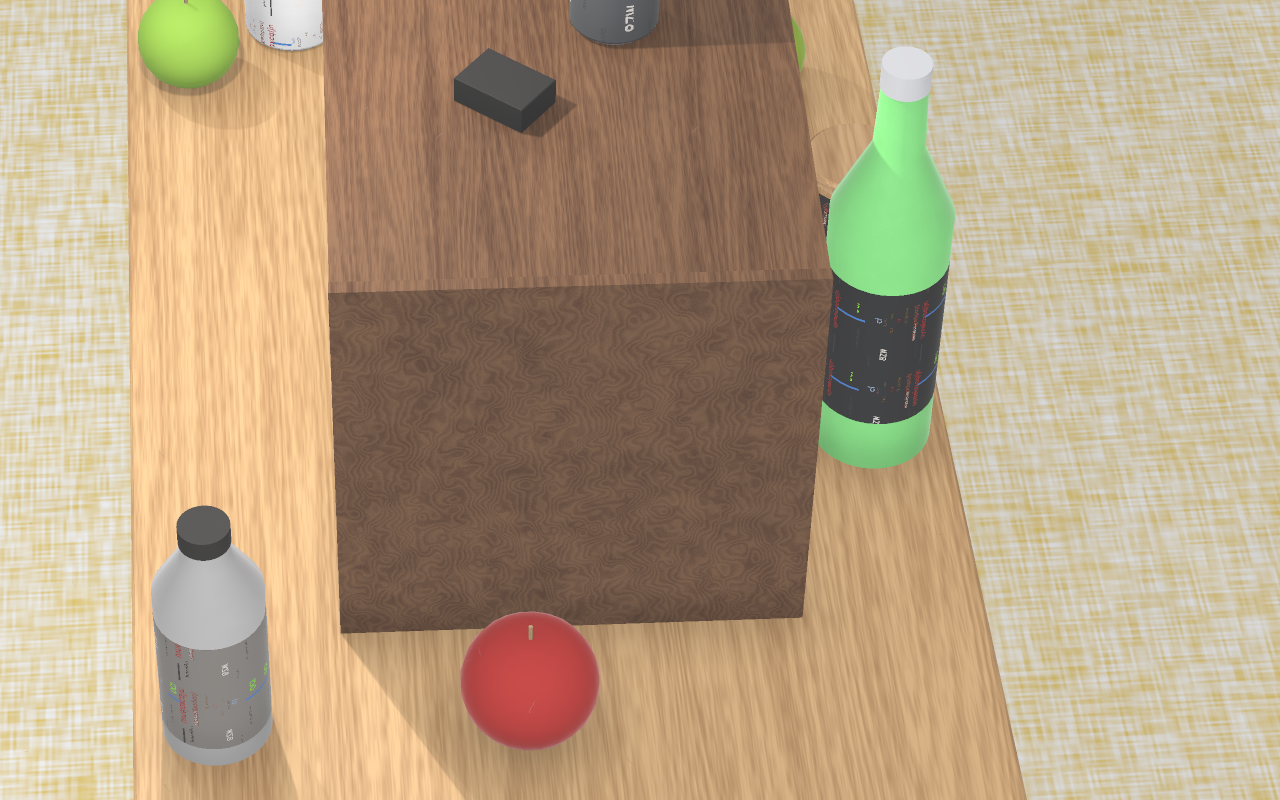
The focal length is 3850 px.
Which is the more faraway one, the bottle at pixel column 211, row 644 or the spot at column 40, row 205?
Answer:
The spot at column 40, row 205 is the farther one.
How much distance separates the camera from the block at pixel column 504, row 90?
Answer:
Around 7.3 feet.
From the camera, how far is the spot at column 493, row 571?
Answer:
7.5 feet from the camera.
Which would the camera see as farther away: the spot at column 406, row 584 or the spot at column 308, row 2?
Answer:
The spot at column 308, row 2, by depth.
